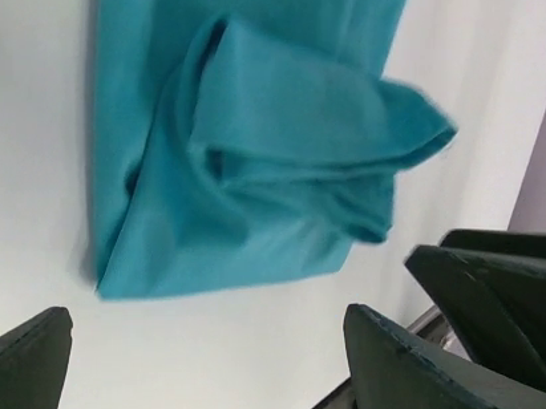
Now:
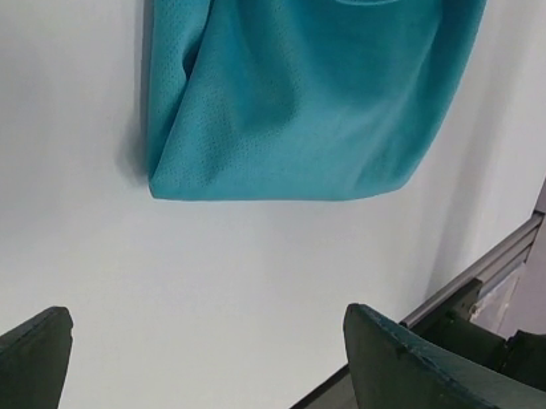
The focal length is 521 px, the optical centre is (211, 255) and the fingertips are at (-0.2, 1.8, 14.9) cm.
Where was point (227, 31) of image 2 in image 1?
[162, 165]
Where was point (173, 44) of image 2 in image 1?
[114, 172]
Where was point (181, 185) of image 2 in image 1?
[128, 287]
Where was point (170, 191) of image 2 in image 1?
[118, 294]
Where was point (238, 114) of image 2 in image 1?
[177, 233]
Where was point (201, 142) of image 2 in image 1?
[144, 253]
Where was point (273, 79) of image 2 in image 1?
[206, 204]
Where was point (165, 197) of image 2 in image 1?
[113, 299]
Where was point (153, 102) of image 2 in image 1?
[98, 221]
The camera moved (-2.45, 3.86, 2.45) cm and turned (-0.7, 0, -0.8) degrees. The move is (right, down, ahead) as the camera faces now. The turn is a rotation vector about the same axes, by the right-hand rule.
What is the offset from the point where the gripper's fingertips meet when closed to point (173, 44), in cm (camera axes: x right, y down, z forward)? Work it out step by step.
In image 1: (114, 172)
Lens distortion: small
With the camera's turn undone = (114, 172) rotated by (0.7, 0, 0.8) degrees = (115, 164)
Parallax in y = 164 - 44 = 120 px
Pixels from centre = 164 - 255 = -91 px
Depth = (focal length * move down - pixels from centre * move ahead) / parallax = (521 * 3.86 - (-91) * 2.45) / 120 = (2011.06 - (-222.95)) / 120 = 2234.01 / 120 = 18.6 cm
Right of the camera = (x - centre x) * depth / focal length = (173 - 211) * 18.6 / 521 = -1.4 cm
Down from the camera = (y - centre y) * depth / focal length = (44 - 255) * 18.6 / 521 = -7.5 cm
Offset = (right, down, depth) - fingertips = (-1.4, -7.5, 18.6) - (-0.2, 1.8, 14.9) = (-1.2, -9.3, 3.7) cm
Would the fingertips close on that exact spot? no
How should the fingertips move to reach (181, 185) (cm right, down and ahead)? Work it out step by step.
In image 1: (128, 287)
Lens distortion: small
With the camera's turn undone = (128, 287) rotated by (0.7, 0, 0.8) degrees = (128, 279)
Parallax in y = 279 - 185 = 94 px
Pixels from centre = 279 - 255 = 24 px
Depth = (focal length * move down - pixels from centre * move ahead) / parallax = (521 * 3.86 - 24 * 2.45) / 94 = (2011.06 - 58.8) / 94 = 1952.26 / 94 = 20.8 cm
Right of the camera = (x - centre x) * depth / focal length = (181 - 211) * 20.8 / 521 = -1.2 cm
Down from the camera = (y - centre y) * depth / focal length = (185 - 255) * 20.8 / 521 = -2.8 cm
Offset = (right, down, depth) - fingertips = (-1.2, -2.8, 20.8) - (-0.2, 1.8, 14.9) = (-1.0, -4.6, 5.9) cm
Would the fingertips close on that exact spot? no
